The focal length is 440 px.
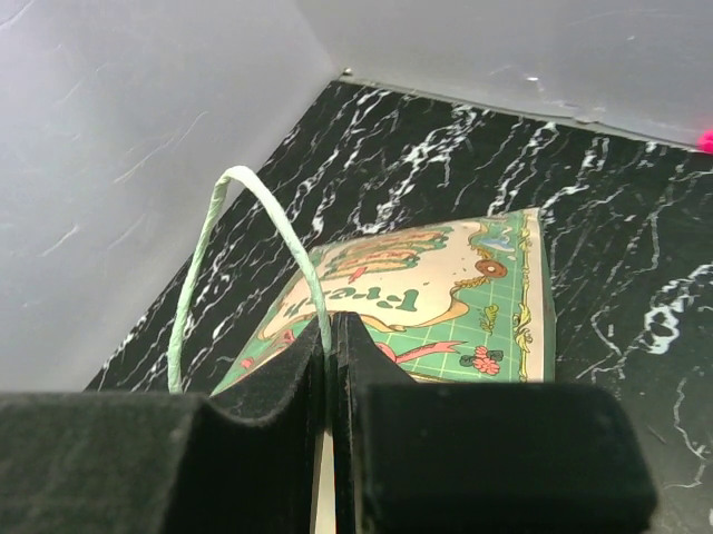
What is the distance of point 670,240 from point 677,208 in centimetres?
3.5

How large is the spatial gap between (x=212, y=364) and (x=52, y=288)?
246 mm

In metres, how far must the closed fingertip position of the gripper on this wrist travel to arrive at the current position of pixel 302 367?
0.056

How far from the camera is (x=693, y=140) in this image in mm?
414

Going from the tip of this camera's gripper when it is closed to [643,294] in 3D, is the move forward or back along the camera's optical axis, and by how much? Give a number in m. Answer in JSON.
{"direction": "forward", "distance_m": 0.221}

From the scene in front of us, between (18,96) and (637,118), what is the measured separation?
0.661m

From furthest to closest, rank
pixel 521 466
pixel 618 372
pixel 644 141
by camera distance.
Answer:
pixel 644 141, pixel 618 372, pixel 521 466

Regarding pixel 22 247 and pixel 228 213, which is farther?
pixel 228 213

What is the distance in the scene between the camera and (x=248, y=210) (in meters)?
0.652

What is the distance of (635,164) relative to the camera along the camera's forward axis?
16.88 inches

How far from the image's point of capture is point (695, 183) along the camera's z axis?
0.396m

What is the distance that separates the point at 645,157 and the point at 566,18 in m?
0.155

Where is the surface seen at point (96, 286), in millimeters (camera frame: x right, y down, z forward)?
(-368, 22, 614)

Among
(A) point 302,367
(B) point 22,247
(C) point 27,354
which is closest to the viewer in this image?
(A) point 302,367

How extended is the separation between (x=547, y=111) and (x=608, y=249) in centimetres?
19.3

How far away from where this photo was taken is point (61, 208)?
21.51 inches

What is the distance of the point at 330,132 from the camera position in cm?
65.5

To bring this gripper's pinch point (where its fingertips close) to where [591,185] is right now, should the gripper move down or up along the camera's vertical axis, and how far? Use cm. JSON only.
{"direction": "up", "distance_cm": 10.4}

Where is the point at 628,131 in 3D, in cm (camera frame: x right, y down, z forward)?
(28.2, -14.5, 45.0)

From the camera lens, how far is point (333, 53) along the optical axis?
2.323ft

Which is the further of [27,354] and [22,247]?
[27,354]

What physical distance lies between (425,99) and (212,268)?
1.251 feet

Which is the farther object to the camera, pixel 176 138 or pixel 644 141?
pixel 176 138

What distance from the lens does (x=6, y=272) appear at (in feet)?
1.750

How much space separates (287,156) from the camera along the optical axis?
67.3cm

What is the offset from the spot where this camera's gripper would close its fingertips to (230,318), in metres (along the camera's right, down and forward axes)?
(-0.156, 0.045, 0.416)

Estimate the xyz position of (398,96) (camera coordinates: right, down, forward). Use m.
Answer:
(0.059, -0.253, 0.630)
